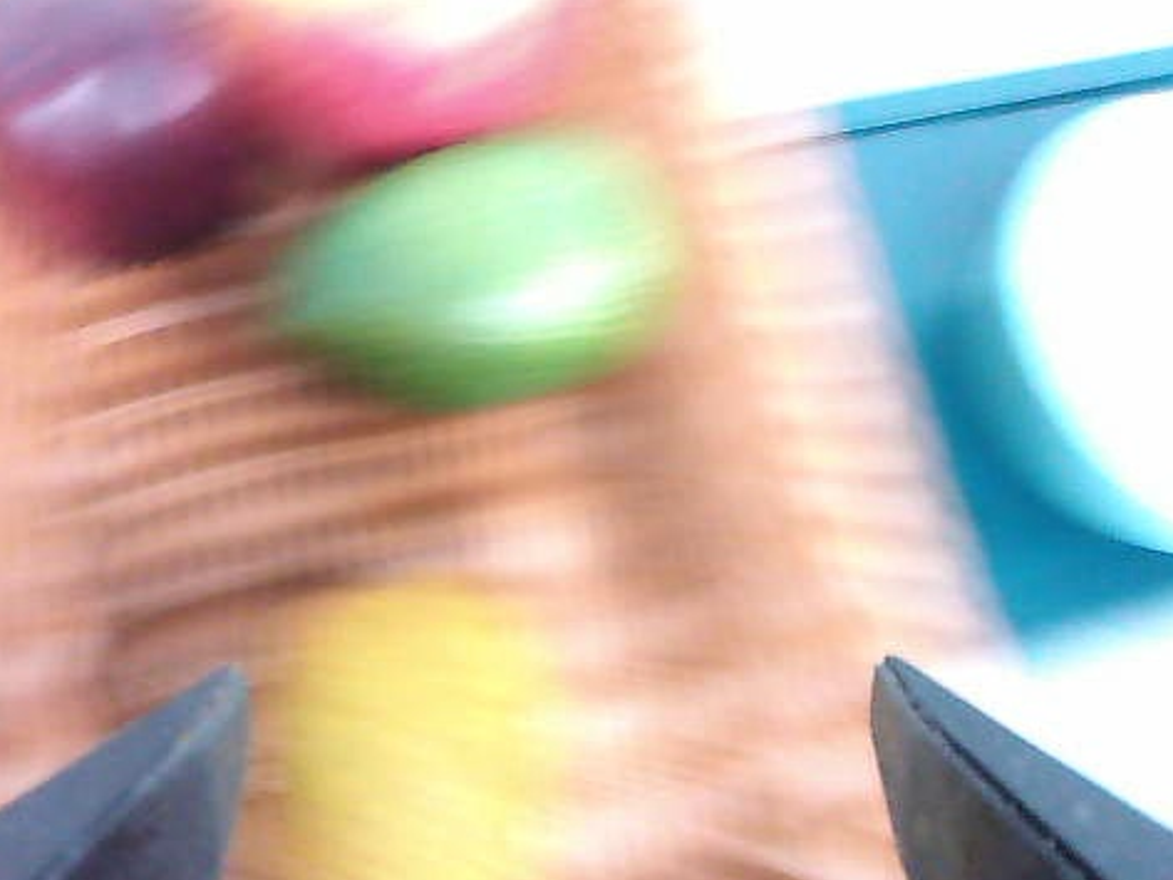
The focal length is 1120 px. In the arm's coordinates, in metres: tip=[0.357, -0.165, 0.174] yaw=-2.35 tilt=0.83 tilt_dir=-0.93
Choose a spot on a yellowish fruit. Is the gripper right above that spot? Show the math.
Yellowish fruit: at (417, 759)
Spot straight below the gripper: (489, 815)
Offset right in the image ≈ -0.013 m
Offset up in the image ≈ 0.009 m
Image right, in the arm's axes = (cos(yaw), sin(yaw)) = (cos(-2.35), sin(-2.35)) = (-0.703, -0.711)
Image up, in the arm's axes = (-sin(yaw), cos(yaw)) = (0.711, -0.703)
Move = offset right × image right + offset up × image up = -0.013 × (-0.703, -0.711) + 0.009 × (0.711, -0.703) = (0.016, 0.003) m
New position = tip + move = (0.357, -0.165) + (0.016, 0.003) = (0.373, -0.162) m
Length of the move = √(0.016² + 0.003²) = 0.016 m
Lined up (within 0.02 m)? 0.016 < 0.02, so yes
